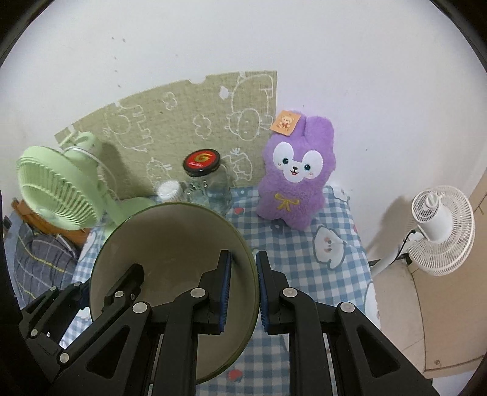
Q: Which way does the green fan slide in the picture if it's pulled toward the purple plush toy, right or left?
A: Right
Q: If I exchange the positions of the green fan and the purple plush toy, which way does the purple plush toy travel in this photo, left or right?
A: Left
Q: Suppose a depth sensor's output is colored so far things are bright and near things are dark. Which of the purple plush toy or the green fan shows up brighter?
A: The purple plush toy
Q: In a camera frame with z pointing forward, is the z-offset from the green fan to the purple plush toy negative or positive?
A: Positive
